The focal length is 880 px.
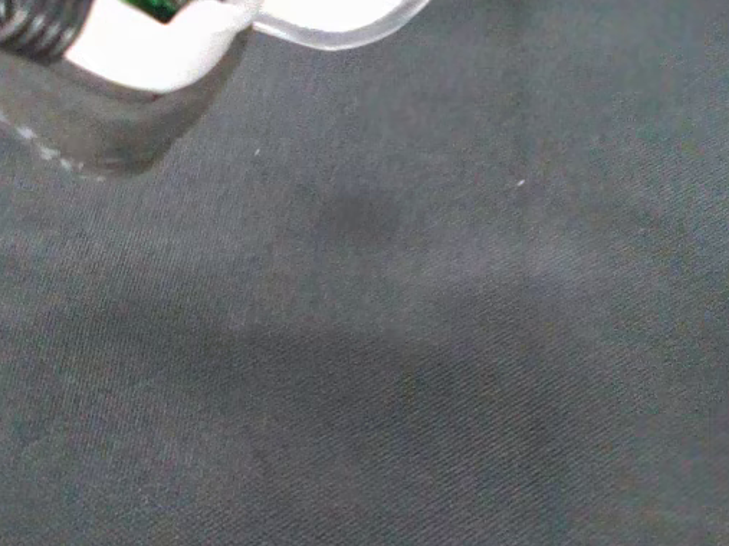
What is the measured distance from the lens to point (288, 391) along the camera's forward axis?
0.160 m

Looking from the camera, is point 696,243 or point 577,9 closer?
point 696,243

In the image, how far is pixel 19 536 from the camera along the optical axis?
14.3cm

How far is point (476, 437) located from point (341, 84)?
91 millimetres

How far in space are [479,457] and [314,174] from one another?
7.1cm

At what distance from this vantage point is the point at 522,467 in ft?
0.504

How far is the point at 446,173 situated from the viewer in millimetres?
190

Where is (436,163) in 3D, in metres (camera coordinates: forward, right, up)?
(0.192, 0.016, 0.024)

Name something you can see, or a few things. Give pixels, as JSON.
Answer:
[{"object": "weighing funnel", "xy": [71, 135]}]

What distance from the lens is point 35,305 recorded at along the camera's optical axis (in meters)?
0.168

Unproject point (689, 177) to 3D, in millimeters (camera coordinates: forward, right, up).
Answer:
(192, 69, 20)

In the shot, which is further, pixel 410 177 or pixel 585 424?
pixel 410 177

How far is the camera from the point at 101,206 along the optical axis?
0.596ft

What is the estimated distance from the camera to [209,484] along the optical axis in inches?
5.88

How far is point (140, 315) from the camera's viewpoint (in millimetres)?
168

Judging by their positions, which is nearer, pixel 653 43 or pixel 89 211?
pixel 89 211

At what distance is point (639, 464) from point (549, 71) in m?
0.097

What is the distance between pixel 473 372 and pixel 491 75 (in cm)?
7.9
